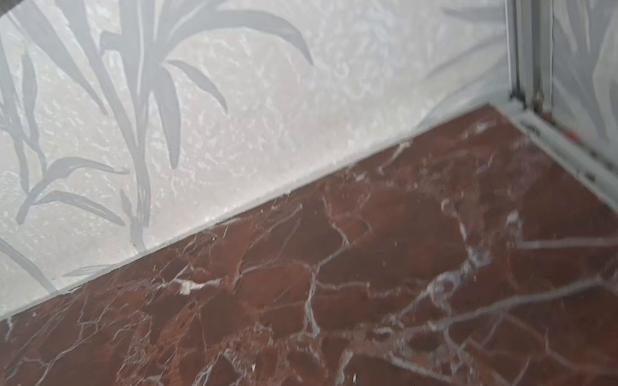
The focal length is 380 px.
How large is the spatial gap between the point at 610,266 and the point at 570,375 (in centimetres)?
9.3

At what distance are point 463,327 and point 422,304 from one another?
37 millimetres

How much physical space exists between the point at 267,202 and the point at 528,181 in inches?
12.06

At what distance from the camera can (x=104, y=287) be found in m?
0.560

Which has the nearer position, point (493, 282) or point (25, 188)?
point (493, 282)

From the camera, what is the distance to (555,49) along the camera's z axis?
1.666 feet

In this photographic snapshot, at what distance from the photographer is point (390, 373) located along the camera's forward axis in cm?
32.1

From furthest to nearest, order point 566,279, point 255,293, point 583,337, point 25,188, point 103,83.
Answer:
point 25,188
point 103,83
point 255,293
point 566,279
point 583,337

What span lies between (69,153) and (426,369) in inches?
20.41

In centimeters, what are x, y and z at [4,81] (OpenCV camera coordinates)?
(-39.3, -13.6, 44.6)

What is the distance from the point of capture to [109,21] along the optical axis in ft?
1.430

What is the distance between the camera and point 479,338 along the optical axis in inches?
12.58

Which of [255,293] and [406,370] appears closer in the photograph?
[406,370]

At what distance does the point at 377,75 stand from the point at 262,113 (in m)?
0.157

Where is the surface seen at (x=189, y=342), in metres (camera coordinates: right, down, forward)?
(-0.142, 0.164, 0.421)

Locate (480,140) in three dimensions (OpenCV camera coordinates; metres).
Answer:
(0.191, -0.054, 0.481)

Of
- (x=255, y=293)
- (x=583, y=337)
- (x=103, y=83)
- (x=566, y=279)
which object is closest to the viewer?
(x=583, y=337)

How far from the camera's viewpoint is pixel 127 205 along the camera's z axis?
1.879ft

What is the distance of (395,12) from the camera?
0.491 metres

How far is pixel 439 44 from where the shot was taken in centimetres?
52.0

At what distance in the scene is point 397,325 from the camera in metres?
0.350

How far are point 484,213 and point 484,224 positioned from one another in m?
0.014

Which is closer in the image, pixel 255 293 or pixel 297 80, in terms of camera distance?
pixel 255 293
